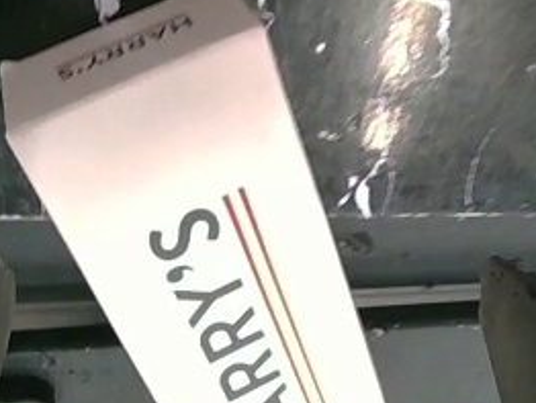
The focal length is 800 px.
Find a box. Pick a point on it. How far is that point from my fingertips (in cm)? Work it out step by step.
Where the fingertips would meet: pixel (250, 274), depth ≈ 14.9 cm
Box: pixel (150, 123), depth ≈ 16.4 cm
Forward = object depth - fingertip depth = 16.4 - 14.9 = 1.5 cm
Right of the fingertips ≈ -2.1 cm
Down from the fingertips ≈ -2.9 cm
Straight-line distance = √(forward² + right² + down²) = √(1.5² + (-2.1)² + (-2.9)²) = 3.9 cm
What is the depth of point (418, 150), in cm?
23.4
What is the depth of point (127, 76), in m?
0.160
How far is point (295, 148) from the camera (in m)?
0.179
